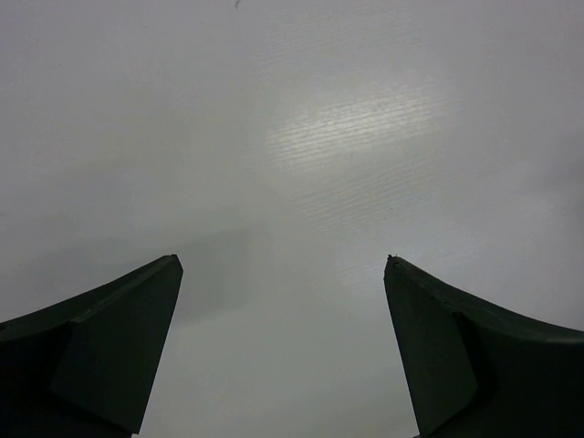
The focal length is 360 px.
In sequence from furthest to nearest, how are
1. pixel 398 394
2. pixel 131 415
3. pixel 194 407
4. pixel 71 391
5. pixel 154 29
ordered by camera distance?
pixel 398 394 → pixel 194 407 → pixel 154 29 → pixel 131 415 → pixel 71 391

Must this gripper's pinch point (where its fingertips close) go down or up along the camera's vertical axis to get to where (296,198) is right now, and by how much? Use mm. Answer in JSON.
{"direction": "up", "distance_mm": 38}

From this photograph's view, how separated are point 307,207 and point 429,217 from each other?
12.5cm

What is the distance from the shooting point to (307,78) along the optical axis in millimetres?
311

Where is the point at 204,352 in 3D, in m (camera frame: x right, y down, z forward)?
(-0.084, 0.124, 0.332)

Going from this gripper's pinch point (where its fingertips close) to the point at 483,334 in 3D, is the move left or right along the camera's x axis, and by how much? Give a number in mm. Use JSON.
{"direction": "right", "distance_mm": 45}

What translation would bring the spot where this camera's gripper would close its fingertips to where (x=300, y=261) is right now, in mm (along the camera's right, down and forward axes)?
(12, 21, 186)

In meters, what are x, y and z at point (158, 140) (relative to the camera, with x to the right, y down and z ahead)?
(-0.114, -0.066, 0.296)

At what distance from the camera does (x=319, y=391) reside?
361 mm

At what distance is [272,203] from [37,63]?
0.21 meters

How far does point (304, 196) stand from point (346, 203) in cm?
4.1

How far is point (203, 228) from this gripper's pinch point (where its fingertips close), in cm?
18.1

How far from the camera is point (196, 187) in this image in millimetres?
308

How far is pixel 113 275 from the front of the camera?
1.004 feet

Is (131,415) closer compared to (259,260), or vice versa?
(131,415)

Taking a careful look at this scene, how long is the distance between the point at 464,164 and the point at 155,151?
28.9 cm

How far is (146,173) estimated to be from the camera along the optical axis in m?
0.30

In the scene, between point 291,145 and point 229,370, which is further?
point 229,370

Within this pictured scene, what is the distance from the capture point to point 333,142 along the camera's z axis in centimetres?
32.4

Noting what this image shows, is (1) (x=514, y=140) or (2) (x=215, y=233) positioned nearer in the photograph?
(2) (x=215, y=233)

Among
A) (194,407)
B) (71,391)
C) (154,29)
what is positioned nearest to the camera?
(71,391)

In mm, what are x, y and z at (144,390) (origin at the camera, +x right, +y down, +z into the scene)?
(-49, 56, 115)

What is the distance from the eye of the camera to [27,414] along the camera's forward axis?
6.8 cm

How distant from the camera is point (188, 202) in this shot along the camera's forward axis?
0.31 meters

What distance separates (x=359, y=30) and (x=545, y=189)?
0.25m

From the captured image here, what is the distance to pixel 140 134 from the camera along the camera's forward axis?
11.53 inches

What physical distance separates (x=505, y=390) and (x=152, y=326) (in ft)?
0.34
